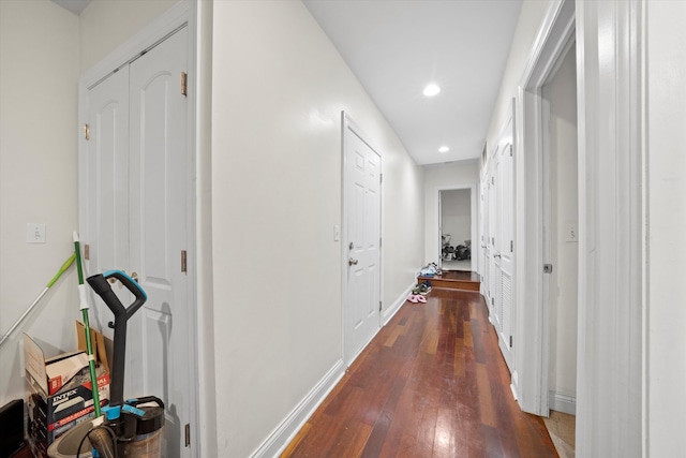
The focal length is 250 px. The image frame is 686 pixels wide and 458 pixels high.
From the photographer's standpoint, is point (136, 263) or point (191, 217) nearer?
point (191, 217)

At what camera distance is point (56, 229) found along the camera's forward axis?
161cm

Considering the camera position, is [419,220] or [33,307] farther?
[419,220]

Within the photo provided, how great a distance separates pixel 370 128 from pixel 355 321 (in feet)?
6.56

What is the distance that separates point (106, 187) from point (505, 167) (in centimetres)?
297

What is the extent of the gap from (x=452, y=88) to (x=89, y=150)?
3.08 m

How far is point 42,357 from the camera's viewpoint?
4.12 feet

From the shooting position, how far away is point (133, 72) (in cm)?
134

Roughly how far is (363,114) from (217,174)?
1.95 metres

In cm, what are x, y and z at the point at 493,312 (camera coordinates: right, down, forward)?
(184, 102, 308)

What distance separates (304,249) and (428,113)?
8.50ft

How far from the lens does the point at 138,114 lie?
131cm

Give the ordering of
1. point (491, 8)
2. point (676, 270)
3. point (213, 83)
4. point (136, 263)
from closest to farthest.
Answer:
point (676, 270) → point (213, 83) → point (136, 263) → point (491, 8)

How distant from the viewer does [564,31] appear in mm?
1179

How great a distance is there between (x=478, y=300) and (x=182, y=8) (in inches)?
190

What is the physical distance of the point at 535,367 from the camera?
159 cm

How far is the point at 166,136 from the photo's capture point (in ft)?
3.87

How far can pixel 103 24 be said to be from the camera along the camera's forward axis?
5.04 ft

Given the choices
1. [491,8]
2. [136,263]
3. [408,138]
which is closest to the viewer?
[136,263]

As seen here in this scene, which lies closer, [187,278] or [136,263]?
[187,278]

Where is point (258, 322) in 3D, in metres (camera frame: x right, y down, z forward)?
(-0.41, 0.46, 1.23)

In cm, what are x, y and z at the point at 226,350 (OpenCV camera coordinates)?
(-49, 51, 107)

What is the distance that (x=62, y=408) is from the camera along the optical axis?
124cm
